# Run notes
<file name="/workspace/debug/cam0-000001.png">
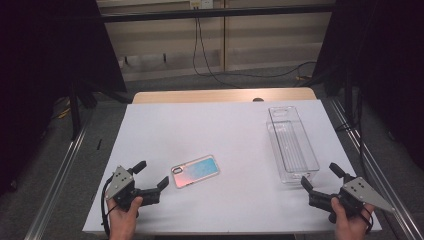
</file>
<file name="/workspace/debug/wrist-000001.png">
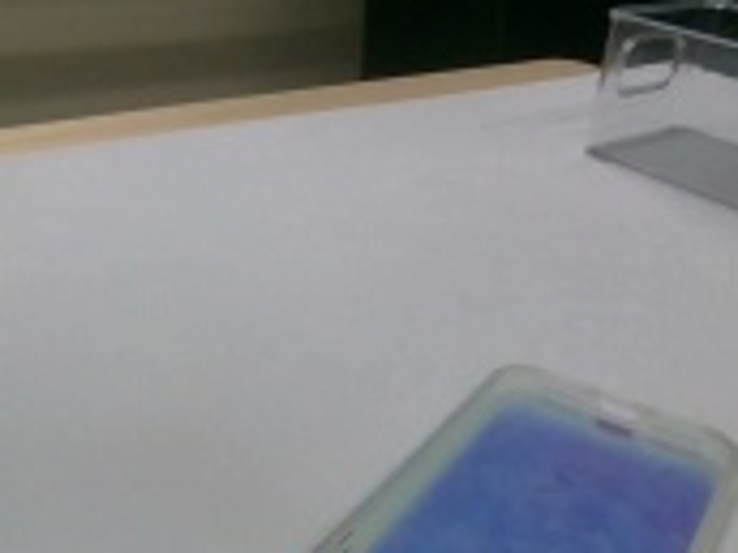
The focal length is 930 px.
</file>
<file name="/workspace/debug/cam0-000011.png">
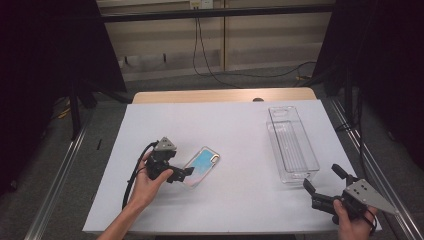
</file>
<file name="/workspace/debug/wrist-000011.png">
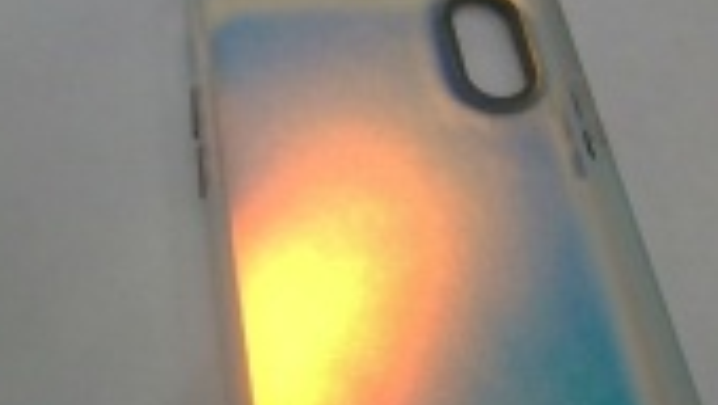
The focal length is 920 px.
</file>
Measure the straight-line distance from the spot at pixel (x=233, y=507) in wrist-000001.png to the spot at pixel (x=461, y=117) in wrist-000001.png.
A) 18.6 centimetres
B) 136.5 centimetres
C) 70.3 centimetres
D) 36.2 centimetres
D) 36.2 centimetres
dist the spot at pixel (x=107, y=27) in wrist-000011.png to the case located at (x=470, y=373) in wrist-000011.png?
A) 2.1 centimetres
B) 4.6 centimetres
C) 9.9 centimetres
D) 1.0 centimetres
C) 9.9 centimetres
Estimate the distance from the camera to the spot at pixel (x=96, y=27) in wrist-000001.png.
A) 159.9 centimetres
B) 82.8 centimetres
A) 159.9 centimetres
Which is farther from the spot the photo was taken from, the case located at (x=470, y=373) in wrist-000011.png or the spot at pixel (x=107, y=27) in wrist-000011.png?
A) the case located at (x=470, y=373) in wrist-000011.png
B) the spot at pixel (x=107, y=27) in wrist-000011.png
B) the spot at pixel (x=107, y=27) in wrist-000011.png
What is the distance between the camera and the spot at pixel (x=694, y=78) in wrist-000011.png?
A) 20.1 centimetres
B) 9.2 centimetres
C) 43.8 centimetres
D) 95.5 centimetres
A) 20.1 centimetres
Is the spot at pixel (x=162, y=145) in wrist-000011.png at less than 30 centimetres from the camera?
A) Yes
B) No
A) Yes
